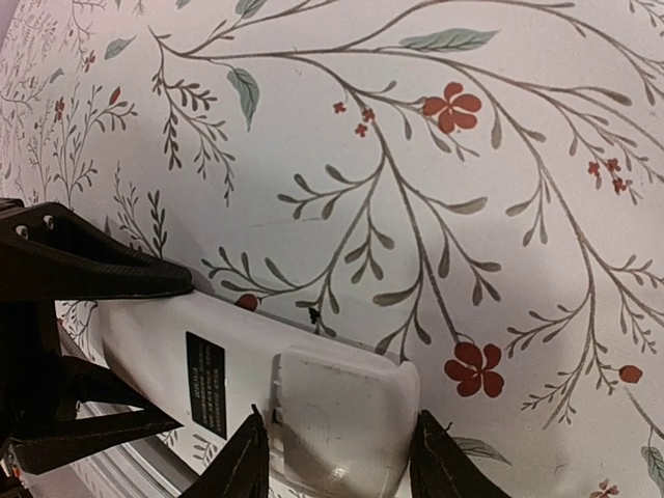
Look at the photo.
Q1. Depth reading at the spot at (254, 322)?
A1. 10.0 centimetres

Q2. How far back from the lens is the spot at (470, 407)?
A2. 9.2 centimetres

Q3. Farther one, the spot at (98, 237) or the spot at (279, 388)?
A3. the spot at (98, 237)

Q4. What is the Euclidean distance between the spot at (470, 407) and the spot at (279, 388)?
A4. 5.6 centimetres

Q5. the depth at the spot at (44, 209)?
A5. 10.8 centimetres

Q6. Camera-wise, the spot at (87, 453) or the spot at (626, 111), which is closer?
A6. the spot at (626, 111)

